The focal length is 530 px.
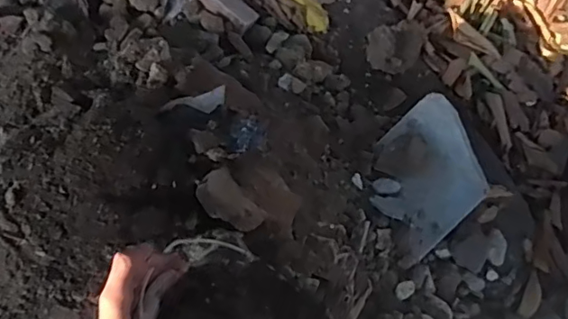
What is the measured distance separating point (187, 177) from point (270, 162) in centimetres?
15.3

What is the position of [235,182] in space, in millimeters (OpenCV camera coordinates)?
(-69, 33, 760)

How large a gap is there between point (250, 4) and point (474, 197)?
1.851 feet

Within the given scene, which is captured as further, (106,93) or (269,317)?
(106,93)

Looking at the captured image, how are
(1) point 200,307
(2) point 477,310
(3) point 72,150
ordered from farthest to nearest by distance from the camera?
1. (2) point 477,310
2. (3) point 72,150
3. (1) point 200,307

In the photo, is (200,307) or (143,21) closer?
(200,307)

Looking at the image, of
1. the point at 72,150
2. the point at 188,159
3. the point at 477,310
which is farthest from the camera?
the point at 477,310

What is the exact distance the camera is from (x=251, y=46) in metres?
1.036

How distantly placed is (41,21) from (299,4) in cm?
49.1

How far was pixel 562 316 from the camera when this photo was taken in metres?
0.946

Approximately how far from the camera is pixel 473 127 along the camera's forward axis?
1.033 m

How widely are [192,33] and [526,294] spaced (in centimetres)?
76.1

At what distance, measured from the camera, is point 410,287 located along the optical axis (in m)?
0.868

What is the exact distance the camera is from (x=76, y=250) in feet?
2.297

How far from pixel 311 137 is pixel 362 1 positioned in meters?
0.369

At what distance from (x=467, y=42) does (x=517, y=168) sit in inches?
10.79

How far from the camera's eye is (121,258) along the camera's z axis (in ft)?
1.485

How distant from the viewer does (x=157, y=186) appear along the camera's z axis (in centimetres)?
70.6

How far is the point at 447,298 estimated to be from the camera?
904mm

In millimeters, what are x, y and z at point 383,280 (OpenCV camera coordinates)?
(160, 195, 859)

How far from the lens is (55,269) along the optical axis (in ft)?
2.271

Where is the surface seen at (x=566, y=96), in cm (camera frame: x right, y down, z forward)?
(58.8, -13.0, 111.2)
